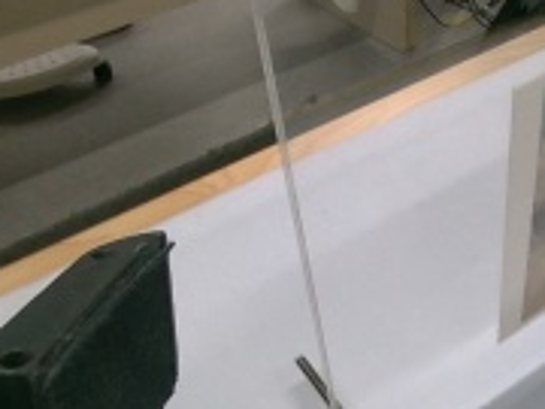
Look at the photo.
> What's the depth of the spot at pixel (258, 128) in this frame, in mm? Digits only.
1615
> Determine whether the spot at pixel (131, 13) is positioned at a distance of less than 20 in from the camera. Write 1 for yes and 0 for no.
0
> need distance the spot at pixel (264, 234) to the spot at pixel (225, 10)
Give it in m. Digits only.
1.836
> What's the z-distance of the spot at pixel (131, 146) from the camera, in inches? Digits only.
64.6
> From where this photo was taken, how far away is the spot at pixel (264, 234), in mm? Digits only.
423
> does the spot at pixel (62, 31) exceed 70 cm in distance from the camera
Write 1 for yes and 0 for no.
1
